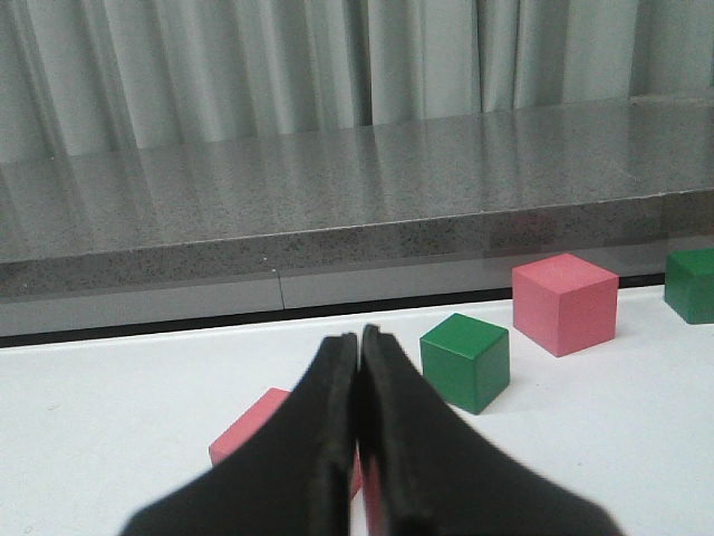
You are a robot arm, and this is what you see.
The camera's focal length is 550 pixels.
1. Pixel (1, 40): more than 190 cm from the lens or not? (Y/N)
N
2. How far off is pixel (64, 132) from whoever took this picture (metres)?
I'd say 1.127 m.
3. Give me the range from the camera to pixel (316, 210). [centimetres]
Depth: 59.0 cm.
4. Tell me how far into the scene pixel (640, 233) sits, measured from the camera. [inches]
20.8 in, roughly.
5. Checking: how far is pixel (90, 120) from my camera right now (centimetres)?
Close to 114.1 cm.
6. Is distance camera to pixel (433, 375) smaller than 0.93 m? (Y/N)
Y
